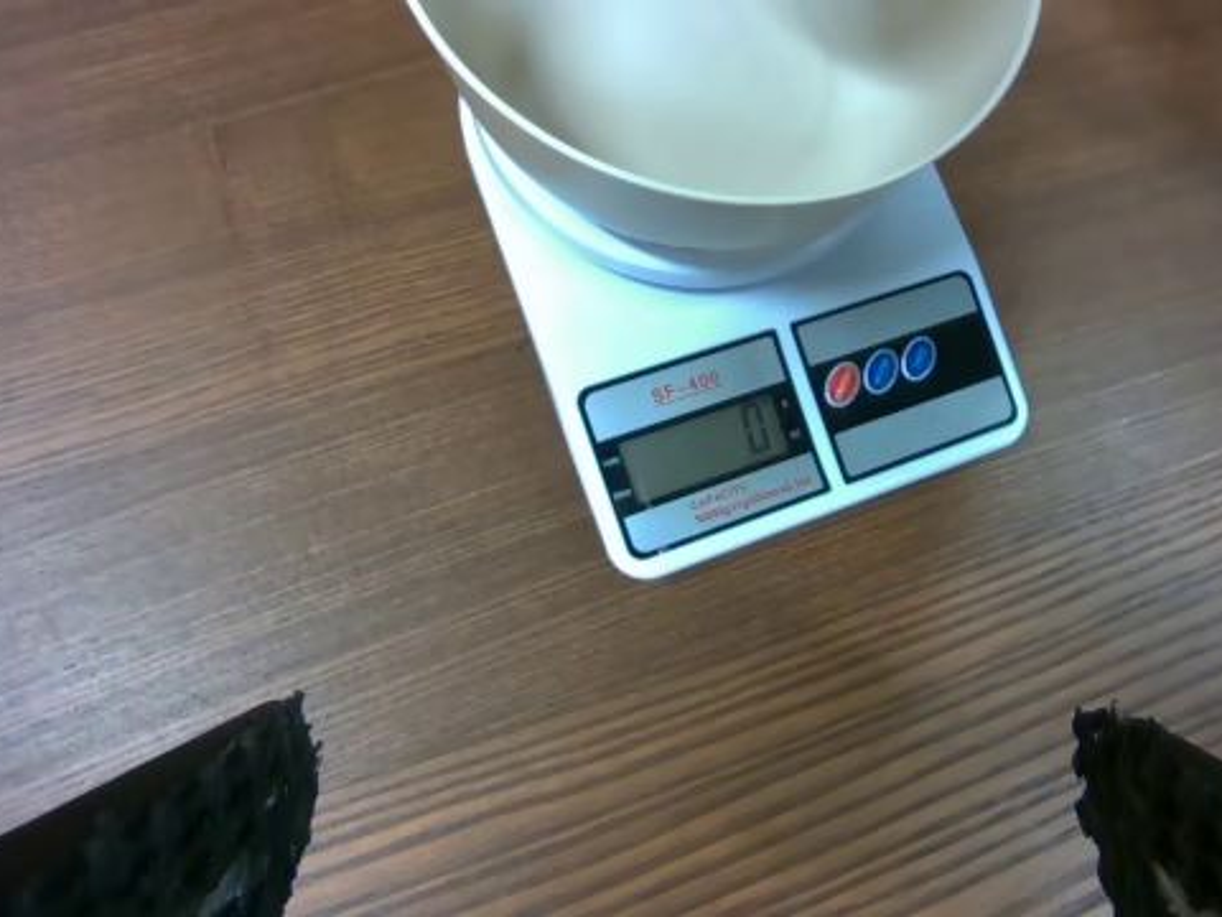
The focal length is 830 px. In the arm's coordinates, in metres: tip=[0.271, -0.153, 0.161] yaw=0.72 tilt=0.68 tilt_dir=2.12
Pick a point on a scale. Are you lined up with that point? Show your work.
Scale: pixel (767, 419)
Where the gripper would land if lowered straight down: (640, 683)
Error right in the picture ≈ 0.037 m
Error up in the picture ≈ 0.083 m
Picture right, in the arm's axes = (cos(yaw), sin(yaw)) = (cos(0.72), sin(0.72)) = (0.752, 0.659)
Picture up, in the arm's axes = (-sin(yaw), cos(yaw)) = (-0.659, 0.752)
Move = error right × picture right + error up × picture up = 0.037 × (0.752, 0.659) + 0.083 × (-0.659, 0.752) = (-0.027, 0.087) m
Goal = tip + move = (0.271, -0.153) + (-0.027, 0.087) = (0.244, -0.066) m
Distance to move = √((-0.027)² + 0.087²) = 0.091 m
Lined up (within 0.02 m)? 0.091 ≥ 0.02, so no
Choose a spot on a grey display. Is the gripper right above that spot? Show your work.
Grey display: pixel (711, 457)
Where the gripper would land if lowered straight down: (640, 683)
Error right in the picture ≈ 0.020 m
Error up in the picture ≈ 0.070 m
Picture right, in the arm's axes = (cos(yaw), sin(yaw)) = (cos(0.72), sin(0.72)) = (0.752, 0.659)
Picture up, in the arm's axes = (-sin(yaw), cos(yaw)) = (-0.659, 0.752)
Move = error right × picture right + error up × picture up = 0.020 × (0.752, 0.659) + 0.070 × (-0.659, 0.752) = (-0.031, 0.066) m
Goal = tip + move = (0.271, -0.153) + (-0.031, 0.066) = (0.240, -0.087) m
Distance to move = √((-0.031)² + 0.066²) = 0.073 m
Lined up (within 0.02 m)? 0.073 ≥ 0.02, so no
